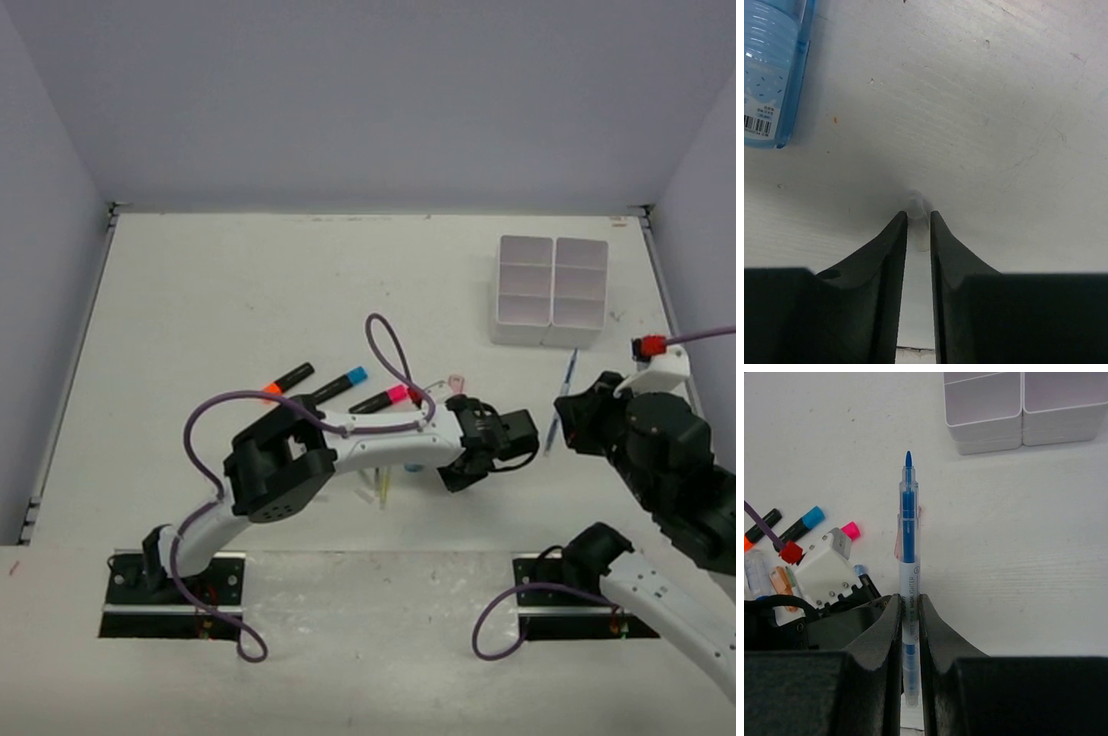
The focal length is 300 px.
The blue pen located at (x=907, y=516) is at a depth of twelve centimetres.
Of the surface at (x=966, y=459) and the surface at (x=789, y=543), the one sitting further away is the surface at (x=966, y=459).
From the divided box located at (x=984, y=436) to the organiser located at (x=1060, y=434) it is ten centimetres.
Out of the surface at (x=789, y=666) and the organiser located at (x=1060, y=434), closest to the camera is the surface at (x=789, y=666).
